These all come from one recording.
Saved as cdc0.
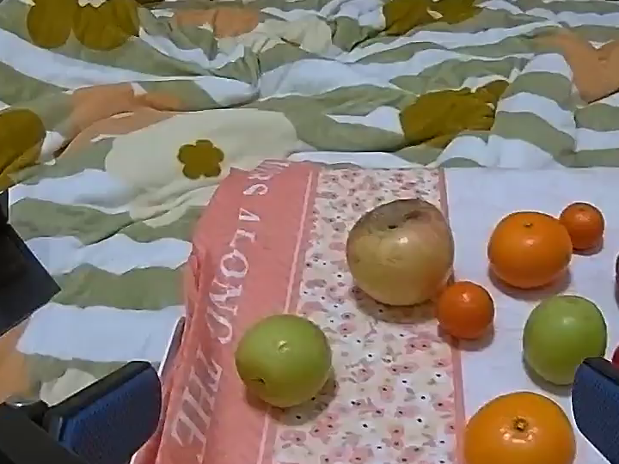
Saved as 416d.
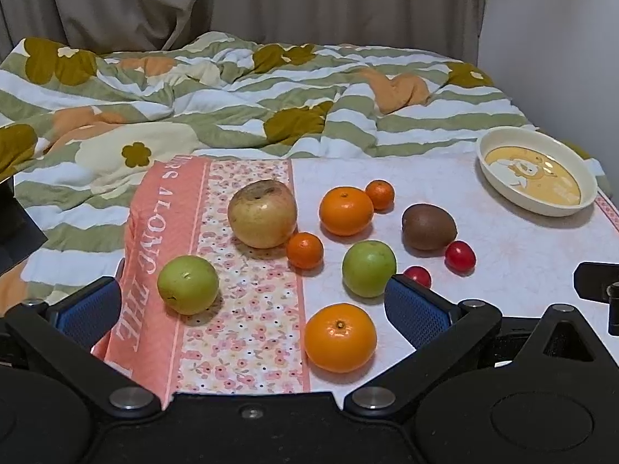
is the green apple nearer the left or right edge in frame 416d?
left
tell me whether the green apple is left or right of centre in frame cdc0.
right
